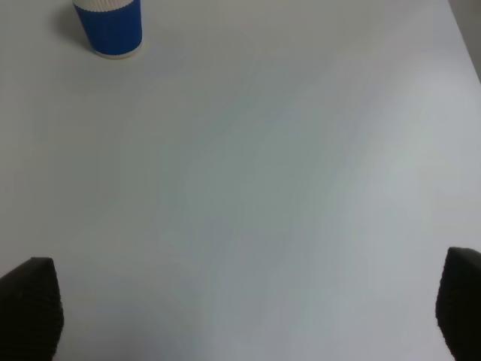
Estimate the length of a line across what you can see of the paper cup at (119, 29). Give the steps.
True span ≈ 6.1 cm
Edges: (84, 29), (141, 29)
Apparent span = 141 − 84 = 57 px
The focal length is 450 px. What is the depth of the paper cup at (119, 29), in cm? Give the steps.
Depth = focal length × true span / apparent span = 450 × 6.1 / 57 = 48.2 cm
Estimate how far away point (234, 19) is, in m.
0.580
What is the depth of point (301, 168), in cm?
43.3
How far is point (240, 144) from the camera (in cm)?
44.9
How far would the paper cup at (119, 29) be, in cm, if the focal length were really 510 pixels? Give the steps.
Depth = focal length × true span / apparent span = 510 × 6.1 / 57 = 54.6 cm
